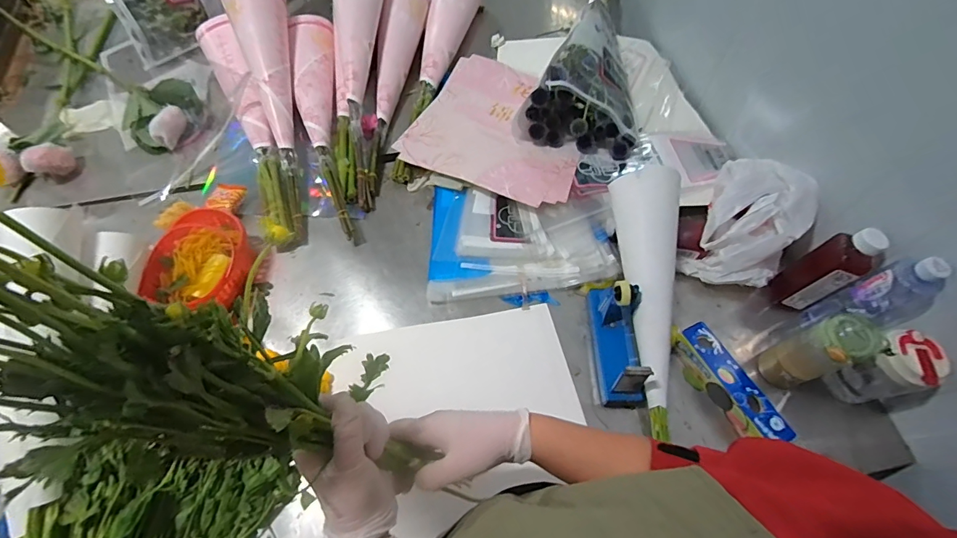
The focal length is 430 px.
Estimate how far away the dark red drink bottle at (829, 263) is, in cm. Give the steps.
Edges: (772, 301), (885, 234)
Real size ≈ 22.2 cm
Apparent size = √((885 - 772)² + (301 - 234)²) = 131 px
Depth = focal length × real size / apparent size = 430 × 22.2 / 131 = 72.9 cm
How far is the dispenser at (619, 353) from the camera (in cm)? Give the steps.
Edges: (614, 283), (633, 408)
Real size ≈ 21.2 cm
Apparent size = √((633 - 614)² + (408 - 283)²) = 126 px
Depth = focal length × real size / apparent size = 430 × 21.2 / 126 = 72.3 cm
